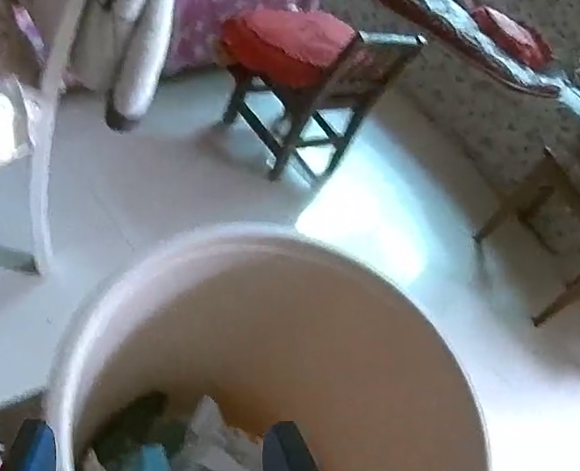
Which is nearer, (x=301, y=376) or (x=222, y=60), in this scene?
(x=301, y=376)

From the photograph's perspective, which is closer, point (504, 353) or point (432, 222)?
point (504, 353)

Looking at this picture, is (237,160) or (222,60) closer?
(222,60)

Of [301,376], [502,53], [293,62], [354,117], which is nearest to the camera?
[301,376]

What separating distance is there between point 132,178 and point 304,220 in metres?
0.47

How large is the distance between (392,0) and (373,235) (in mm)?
1110

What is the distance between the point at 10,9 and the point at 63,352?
83.0 centimetres

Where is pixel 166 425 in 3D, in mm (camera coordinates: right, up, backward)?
(-105, -167, -444)

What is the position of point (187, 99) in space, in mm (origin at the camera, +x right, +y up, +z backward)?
(-297, 418, -1596)

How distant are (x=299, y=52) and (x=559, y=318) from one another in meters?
1.26

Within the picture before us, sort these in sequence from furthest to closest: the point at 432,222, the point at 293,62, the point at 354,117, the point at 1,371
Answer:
the point at 432,222
the point at 354,117
the point at 293,62
the point at 1,371

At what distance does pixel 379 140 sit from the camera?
192.6 cm

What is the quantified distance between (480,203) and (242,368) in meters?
1.73

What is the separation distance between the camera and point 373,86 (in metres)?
1.41

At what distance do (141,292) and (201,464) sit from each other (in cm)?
18.2

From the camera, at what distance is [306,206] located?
4.953 ft

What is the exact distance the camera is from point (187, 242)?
0.31 m

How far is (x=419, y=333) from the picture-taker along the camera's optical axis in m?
0.36

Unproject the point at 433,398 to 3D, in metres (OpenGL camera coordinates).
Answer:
(0.102, -0.106, -0.350)

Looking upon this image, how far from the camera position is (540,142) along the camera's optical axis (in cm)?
186.7

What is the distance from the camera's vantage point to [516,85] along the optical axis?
1.88 metres

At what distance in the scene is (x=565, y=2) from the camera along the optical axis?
220.0cm

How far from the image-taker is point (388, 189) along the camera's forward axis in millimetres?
1743
